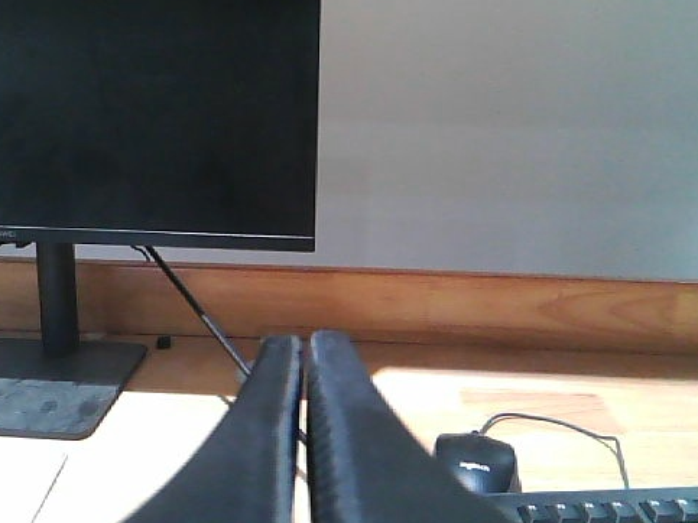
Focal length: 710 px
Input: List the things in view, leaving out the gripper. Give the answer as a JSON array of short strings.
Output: ["monitor on a stand", "computer mouse", "keyboard", "cables", "wooden desk", "wall"]
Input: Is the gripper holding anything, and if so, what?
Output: No, nothing visible.
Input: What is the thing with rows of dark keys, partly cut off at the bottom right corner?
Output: It is a computer keyboard.
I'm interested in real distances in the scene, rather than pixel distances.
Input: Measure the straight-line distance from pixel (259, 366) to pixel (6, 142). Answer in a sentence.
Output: The direct distance between pixel (259, 366) and pixel (6, 142) works out to 565 millimeters.
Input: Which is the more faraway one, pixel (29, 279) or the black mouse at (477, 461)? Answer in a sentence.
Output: Of the two, pixel (29, 279) and the black mouse at (477, 461), the farther is pixel (29, 279).
